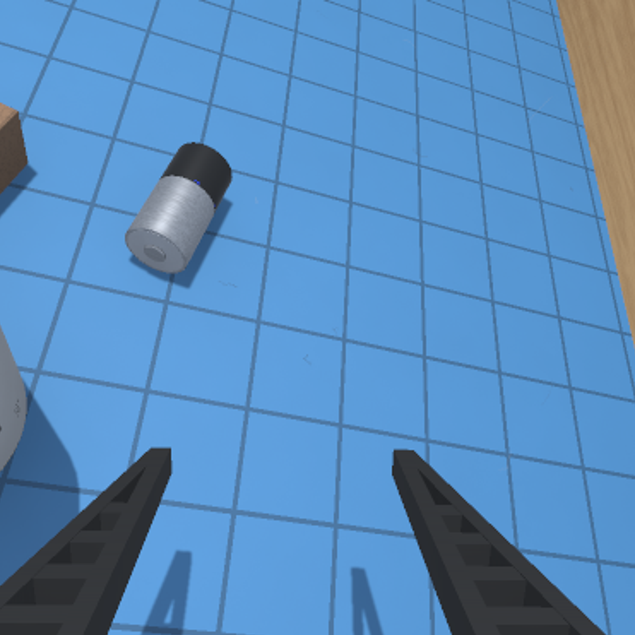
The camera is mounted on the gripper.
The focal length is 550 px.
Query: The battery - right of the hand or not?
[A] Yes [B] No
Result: [B] No
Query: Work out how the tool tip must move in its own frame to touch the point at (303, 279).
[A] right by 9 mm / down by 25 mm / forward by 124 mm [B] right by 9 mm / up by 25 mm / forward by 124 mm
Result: [B] right by 9 mm / up by 25 mm / forward by 124 mm
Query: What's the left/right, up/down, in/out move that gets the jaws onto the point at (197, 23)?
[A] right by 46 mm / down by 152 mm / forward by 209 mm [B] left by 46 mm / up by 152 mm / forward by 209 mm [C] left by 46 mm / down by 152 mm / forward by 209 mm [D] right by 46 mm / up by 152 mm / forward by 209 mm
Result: [B] left by 46 mm / up by 152 mm / forward by 209 mm
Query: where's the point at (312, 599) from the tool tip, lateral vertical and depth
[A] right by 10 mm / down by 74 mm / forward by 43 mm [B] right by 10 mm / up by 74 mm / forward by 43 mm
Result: [A] right by 10 mm / down by 74 mm / forward by 43 mm
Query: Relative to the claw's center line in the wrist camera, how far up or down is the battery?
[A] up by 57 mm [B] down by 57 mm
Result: [A] up by 57 mm
